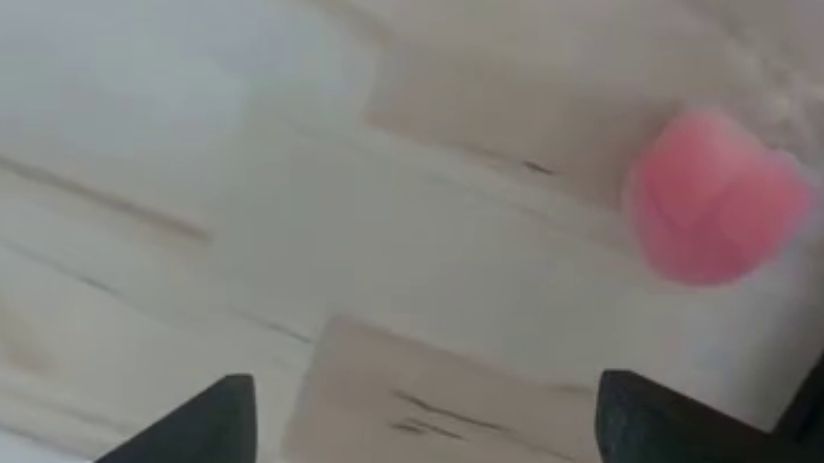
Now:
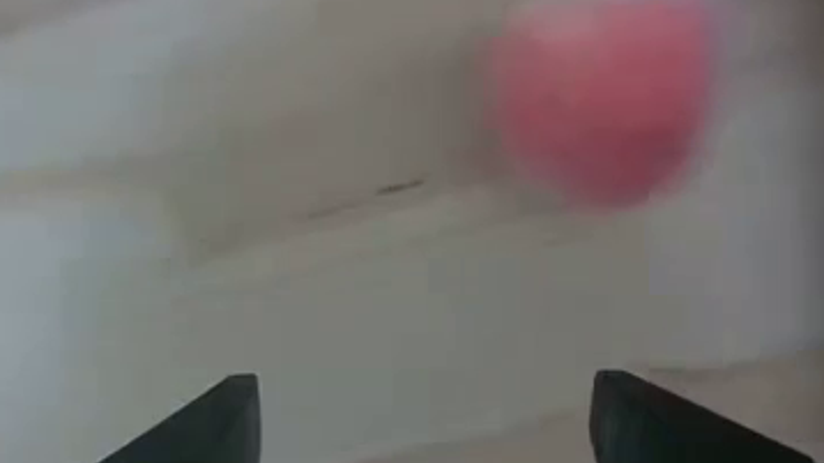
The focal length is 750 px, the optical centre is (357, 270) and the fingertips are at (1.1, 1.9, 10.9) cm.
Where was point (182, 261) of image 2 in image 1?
[361, 115]
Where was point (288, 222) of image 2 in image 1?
[446, 140]
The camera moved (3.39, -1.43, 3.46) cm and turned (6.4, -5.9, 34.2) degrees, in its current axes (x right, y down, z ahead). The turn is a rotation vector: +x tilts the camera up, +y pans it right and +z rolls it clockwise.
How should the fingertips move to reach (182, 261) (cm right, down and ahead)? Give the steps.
Same point in image 1: (361, 115)
Lens distortion: small
Without the rotation = (361, 115) rotated by (-6.4, 5.9, -34.2) degrees = (371, 198)
Disparity in x = 371 - 182 = 189 px
Pixels from centre = 371 - 357 = 14 px
Depth = (focal length × move right - pixels from centre × move ahead) / disparity = (750 × 3.39 - 14 × 3.46) / 189 = (2542.5 - 48.44) / 189 = 2494.06 / 189 = 13.2 cm
Right of the camera = (x - centre x) × depth / focal length = (182 - 357) × 13.2 / 750 = -3.1 cm
Down from the camera = (y - centre y) × depth / focal length = (261 - 270) × 13.2 / 750 = -0.2 cm
Offset = (right, down, depth) - fingertips = (-3.1, -0.2, 13.2) - (1.1, 1.9, 10.9) = (-4.2, -2.1, 2.3) cm
Would the fingertips close on that exact spot? no
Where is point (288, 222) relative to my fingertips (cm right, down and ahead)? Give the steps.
Same point in image 1: (446, 140)
Lens distortion: small
Without the rotation = (446, 140) rotated by (-6.4, 5.9, -34.2) degrees = (454, 170)
Disparity in x = 454 - 288 = 166 px
Pixels from centre = 454 - 357 = 97 px
Depth = (focal length × move right - pixels from centre × move ahead) / disparity = (750 × 3.39 - 97 × 3.46) / 166 = (2542.5 - 335.62) / 166 = 2206.88 / 166 = 13.3 cm
Right of the camera = (x - centre x) × depth / focal length = (288 - 357) × 13.3 / 750 = -1.2 cm
Down from the camera = (y - centre y) × depth / focal length = (222 - 270) × 13.3 / 750 = -0.9 cm
Offset = (right, down, depth) - fingertips = (-1.2, -0.9, 13.3) - (1.1, 1.9, 10.9) = (-2.3, -2.8, 2.4) cm
Would the fingertips close on that exact spot? no
